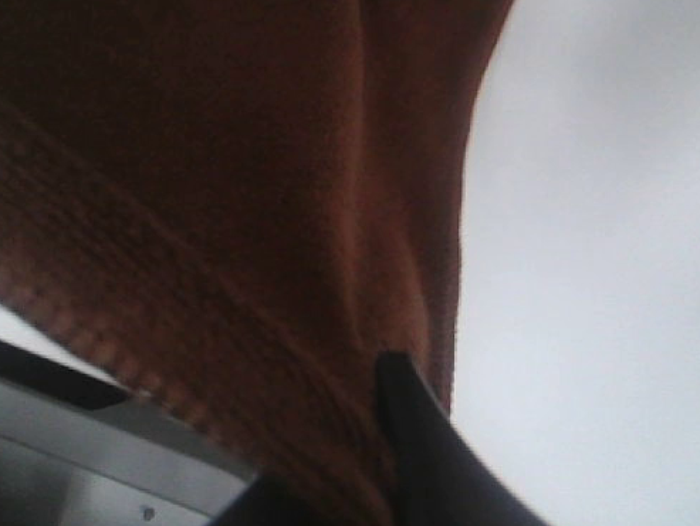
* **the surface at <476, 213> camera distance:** 33 cm
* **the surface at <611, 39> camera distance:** 31 cm
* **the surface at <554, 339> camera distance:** 34 cm
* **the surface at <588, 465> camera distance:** 36 cm
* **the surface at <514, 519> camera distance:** 7 cm
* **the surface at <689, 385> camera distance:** 35 cm
